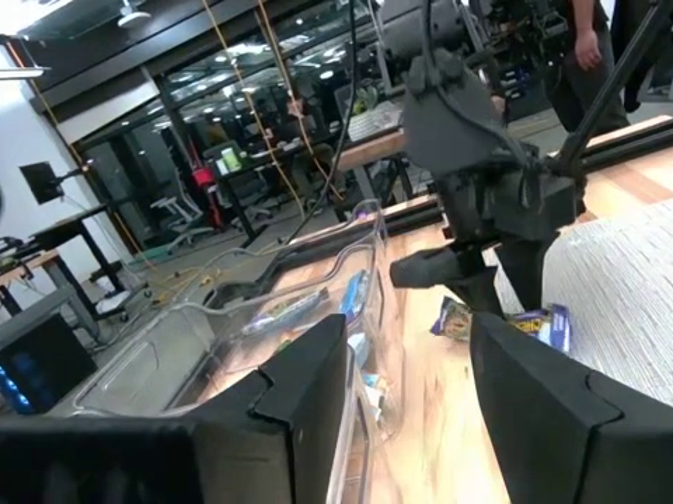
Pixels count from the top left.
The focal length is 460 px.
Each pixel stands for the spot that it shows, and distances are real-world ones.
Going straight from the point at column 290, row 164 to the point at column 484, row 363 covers 4.18 metres.
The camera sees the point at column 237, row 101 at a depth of 4.55 metres.
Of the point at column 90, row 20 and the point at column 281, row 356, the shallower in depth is the point at column 281, row 356.
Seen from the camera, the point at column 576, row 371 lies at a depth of 0.07 metres.
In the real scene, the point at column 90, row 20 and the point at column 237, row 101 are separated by 1.56 metres, point to point.
